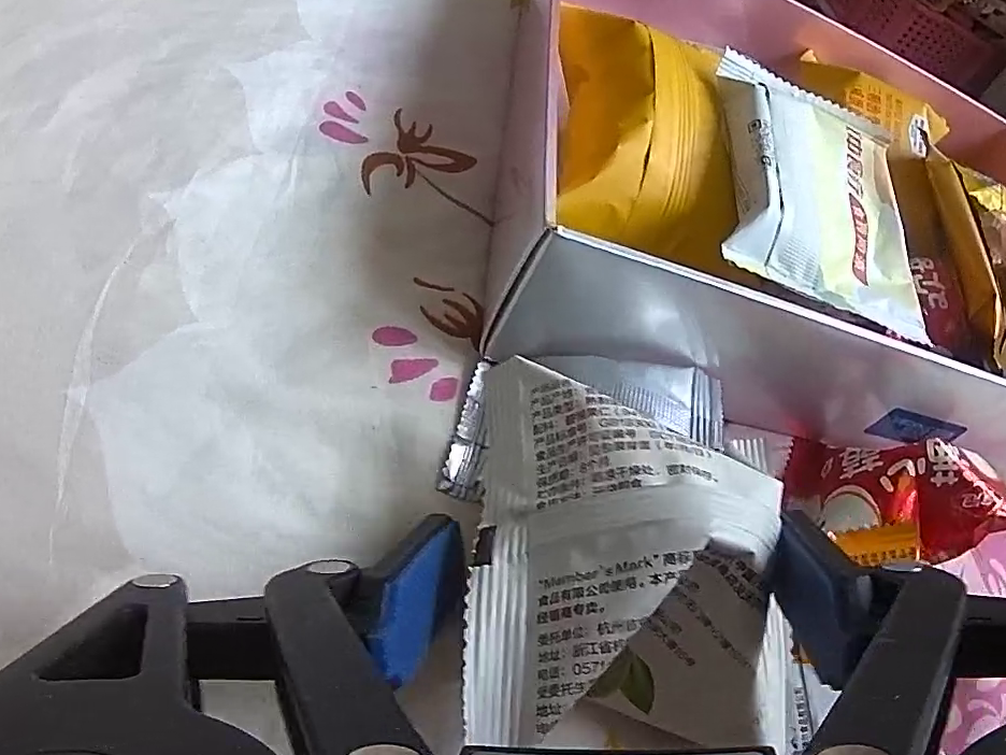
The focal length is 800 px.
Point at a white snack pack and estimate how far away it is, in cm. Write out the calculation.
Location: (623, 556)
Edges: (479, 552), (768, 557)
Apparent span = √((768 − 479)² + (557 − 552)²) = 289 px
Real span ≈ 4.7 cm
Depth = focal length × real span ÷ apparent span = 800 × 4.7 ÷ 289 = 13.0 cm
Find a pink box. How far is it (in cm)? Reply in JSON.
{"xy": [803, 371], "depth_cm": 19.8}
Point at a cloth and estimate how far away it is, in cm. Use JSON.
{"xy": [128, 186], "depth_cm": 17.7}
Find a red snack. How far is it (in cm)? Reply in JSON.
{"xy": [934, 487], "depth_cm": 18.8}
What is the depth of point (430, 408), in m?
0.182
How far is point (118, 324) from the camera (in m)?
0.156
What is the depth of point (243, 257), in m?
0.183
